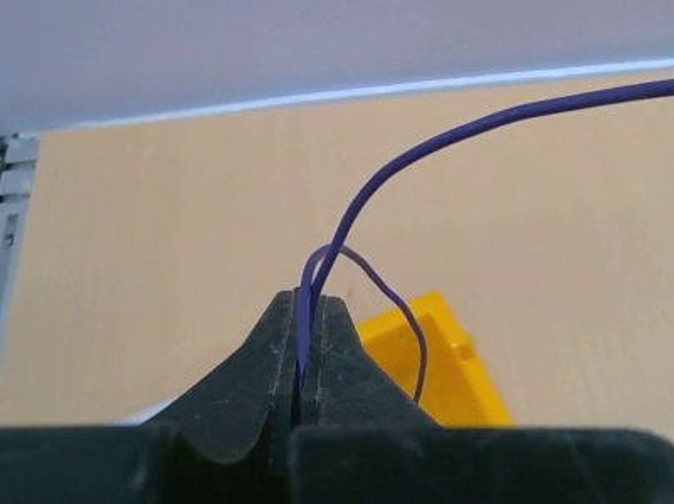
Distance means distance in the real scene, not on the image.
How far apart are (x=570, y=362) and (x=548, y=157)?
14.7 centimetres

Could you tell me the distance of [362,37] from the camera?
0.451 m

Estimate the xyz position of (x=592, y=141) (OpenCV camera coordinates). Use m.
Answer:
(0.177, -0.077, 0.453)

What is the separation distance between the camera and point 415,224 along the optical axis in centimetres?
43.0

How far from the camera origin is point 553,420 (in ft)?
1.191

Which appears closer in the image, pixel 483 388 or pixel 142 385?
pixel 483 388

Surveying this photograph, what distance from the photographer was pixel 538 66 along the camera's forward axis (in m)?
0.486

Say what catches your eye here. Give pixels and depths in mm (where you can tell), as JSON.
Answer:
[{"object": "tabletop", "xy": [167, 244], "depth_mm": 434}, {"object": "purple wire", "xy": [552, 108]}, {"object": "yellow bin", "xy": [434, 363], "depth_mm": 338}]

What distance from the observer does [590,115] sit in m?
0.465

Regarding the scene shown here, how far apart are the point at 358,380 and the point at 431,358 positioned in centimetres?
25.2

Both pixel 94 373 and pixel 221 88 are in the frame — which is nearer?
pixel 94 373

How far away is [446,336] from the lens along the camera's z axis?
0.308 meters

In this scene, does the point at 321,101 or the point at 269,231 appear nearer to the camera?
the point at 269,231

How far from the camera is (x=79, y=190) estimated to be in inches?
18.13

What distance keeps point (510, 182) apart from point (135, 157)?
0.867 ft

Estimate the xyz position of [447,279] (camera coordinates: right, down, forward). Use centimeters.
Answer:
(6.9, 1.7, 40.8)

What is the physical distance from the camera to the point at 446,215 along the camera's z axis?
1.414ft

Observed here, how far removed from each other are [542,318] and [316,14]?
0.241 metres
